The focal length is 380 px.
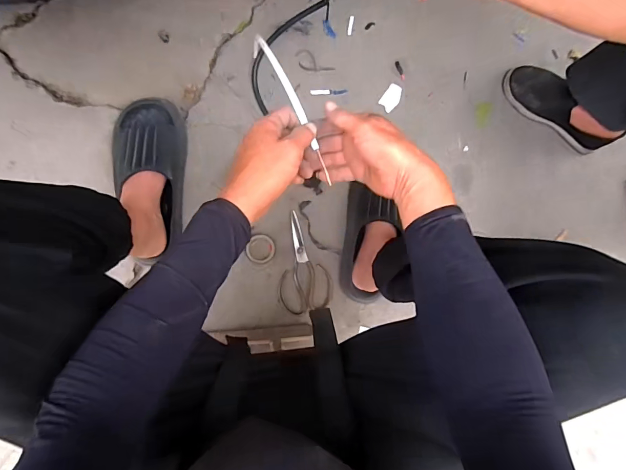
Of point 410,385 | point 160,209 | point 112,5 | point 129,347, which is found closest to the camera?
point 129,347

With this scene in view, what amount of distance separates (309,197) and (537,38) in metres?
0.635

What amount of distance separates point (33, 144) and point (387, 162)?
63.4cm

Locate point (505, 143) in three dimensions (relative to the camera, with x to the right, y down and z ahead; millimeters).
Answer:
(414, -198, 834)

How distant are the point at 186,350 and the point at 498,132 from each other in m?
0.792

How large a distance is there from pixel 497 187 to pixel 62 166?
86.4 cm

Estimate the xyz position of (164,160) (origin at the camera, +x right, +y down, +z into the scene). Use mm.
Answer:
(-247, -123, 623)

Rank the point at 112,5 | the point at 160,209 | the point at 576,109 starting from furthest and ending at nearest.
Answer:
the point at 576,109, the point at 112,5, the point at 160,209

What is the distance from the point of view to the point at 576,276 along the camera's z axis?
355 millimetres

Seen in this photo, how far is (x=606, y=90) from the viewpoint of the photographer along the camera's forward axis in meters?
0.723

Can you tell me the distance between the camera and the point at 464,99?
0.838 metres

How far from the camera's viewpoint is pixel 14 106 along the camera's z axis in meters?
0.647

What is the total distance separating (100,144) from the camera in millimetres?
683

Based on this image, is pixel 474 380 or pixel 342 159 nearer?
pixel 474 380

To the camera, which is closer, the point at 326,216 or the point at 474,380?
the point at 474,380

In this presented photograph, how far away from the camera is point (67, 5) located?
68.9 centimetres

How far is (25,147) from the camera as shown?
2.146ft

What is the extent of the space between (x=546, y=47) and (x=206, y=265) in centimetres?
93.3

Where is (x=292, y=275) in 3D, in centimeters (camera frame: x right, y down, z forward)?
(-4.2, 8.0, 74.5)

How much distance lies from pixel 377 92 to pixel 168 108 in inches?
16.32

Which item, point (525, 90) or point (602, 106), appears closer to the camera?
point (602, 106)

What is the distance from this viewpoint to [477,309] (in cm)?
33.6

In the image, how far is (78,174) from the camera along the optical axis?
665mm
